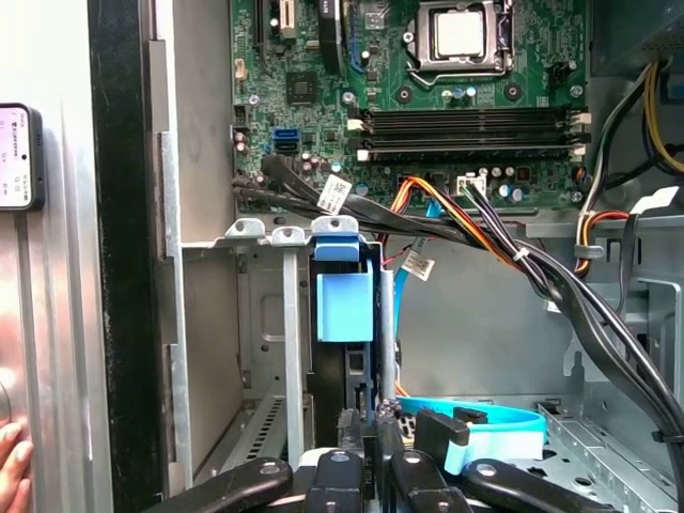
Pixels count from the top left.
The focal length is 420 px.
I want the one farther from the camera, the spot at pixel x=611, y=442 or the spot at pixel x=610, y=497.

The spot at pixel x=611, y=442

From this vantage point, how far off is the spot at pixel x=105, y=140 (m)?

0.143 m

camera to the spot at pixel x=565, y=482 distance pls
[m]

0.221 m

